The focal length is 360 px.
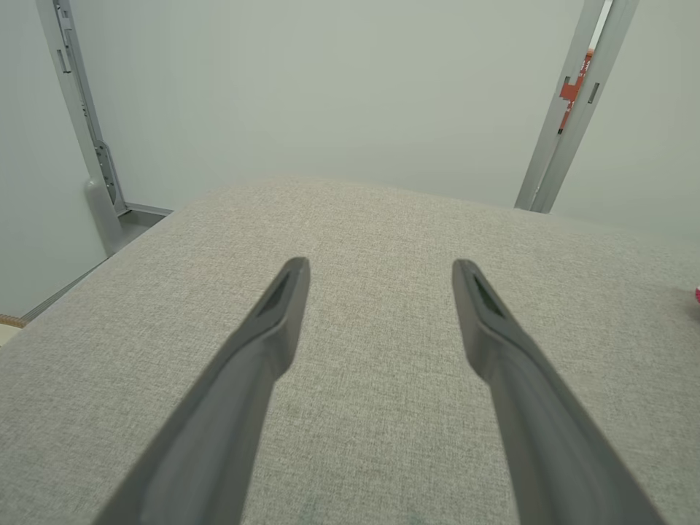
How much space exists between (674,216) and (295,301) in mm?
903

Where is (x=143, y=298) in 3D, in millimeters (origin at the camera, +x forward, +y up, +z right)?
(277, -27, -156)

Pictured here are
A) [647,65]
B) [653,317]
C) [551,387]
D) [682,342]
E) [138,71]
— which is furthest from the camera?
[138,71]

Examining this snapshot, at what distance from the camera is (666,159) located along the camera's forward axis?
24.41 inches

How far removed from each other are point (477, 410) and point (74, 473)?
21.2cm

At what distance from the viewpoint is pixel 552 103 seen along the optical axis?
2.020 ft

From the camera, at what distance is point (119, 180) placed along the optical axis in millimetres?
929

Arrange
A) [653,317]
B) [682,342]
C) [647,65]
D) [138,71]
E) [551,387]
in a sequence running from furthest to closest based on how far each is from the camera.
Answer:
[138,71] > [647,65] > [653,317] > [682,342] > [551,387]

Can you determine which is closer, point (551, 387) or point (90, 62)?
point (551, 387)

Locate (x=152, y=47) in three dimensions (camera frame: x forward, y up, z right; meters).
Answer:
(0.716, 0.441, -0.404)

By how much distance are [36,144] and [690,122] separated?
3.646ft

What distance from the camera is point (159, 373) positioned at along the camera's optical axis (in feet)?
0.729

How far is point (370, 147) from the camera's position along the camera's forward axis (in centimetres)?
73.8

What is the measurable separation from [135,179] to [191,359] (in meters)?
0.859

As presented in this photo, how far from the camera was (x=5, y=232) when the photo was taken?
55.2 centimetres

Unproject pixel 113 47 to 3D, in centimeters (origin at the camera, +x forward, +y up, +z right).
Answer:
(73.3, 45.0, -49.5)

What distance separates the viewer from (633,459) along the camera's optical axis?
186 mm

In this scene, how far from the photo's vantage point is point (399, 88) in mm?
660

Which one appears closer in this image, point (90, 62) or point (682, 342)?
point (682, 342)

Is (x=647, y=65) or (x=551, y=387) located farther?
(x=647, y=65)

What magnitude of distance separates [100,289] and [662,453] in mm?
399

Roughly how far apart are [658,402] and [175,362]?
307 mm

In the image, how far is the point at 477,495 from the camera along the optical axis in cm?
17.5
